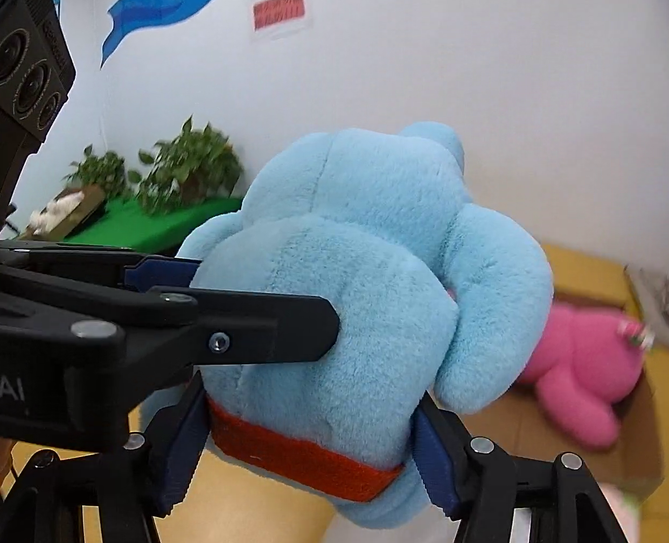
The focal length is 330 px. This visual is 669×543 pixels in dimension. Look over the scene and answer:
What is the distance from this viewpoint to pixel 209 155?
3.703 feet

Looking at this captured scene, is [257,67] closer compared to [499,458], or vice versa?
[499,458]

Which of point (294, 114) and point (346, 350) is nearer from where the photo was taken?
point (346, 350)

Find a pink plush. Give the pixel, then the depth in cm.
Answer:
[584,370], 30.0 cm

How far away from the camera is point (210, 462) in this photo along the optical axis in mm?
309

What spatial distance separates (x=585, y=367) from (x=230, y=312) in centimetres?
41.3

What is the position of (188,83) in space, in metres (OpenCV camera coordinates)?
(-0.636, -0.864, 1.214)

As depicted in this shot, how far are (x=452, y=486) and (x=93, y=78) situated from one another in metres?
2.496

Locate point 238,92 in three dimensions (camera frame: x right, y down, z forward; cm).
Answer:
(-36.1, -71.0, 112.5)

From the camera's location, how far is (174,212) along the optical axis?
3.943 ft

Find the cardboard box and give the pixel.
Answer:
[643,435]

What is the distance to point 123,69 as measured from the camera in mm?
1374

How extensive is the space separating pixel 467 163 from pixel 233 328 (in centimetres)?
95.2

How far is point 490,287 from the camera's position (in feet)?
0.329

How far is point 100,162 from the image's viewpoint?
166.4cm

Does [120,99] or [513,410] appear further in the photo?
[120,99]

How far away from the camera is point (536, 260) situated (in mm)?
101

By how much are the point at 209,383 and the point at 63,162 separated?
2372mm

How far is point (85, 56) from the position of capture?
53.03 inches
